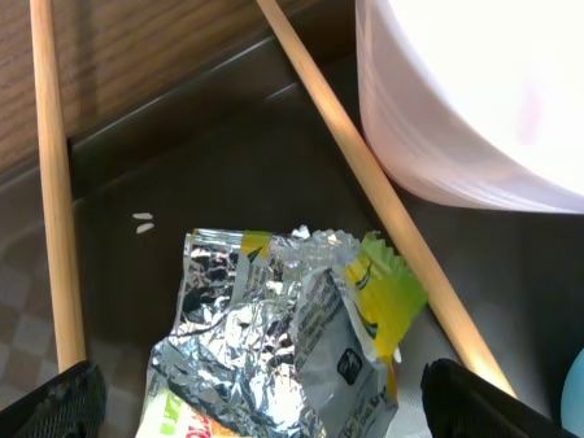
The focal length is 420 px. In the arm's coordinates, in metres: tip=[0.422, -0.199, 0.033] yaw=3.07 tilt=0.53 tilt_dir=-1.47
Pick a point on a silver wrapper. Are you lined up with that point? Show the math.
Silver wrapper: pixel (229, 358)
Where the gripper would land: (265, 370)
Gap right in the image ≈ -0.009 m
Gap up in the image ≈ 0.003 m
Image right, in the arm's axes = (cos(yaw), sin(yaw)) = (cos(3.07), sin(3.07)) = (-0.997, 0.072)
Image up, in the arm's axes = (-sin(yaw), cos(yaw)) = (-0.072, -0.997)
Move = gap right × image right + gap up × image up = -0.009 × (-0.997, 0.072) + 0.003 × (-0.072, -0.997) = (0.009, -0.004) m
Goal = tip + move = (0.422, -0.199) + (0.009, -0.004) = (0.431, -0.203) m
Length of the move = √(0.009² + (-0.004)²) = 0.010 m
Lined up (within 0.02 m)? 0.010 < 0.02, so yes
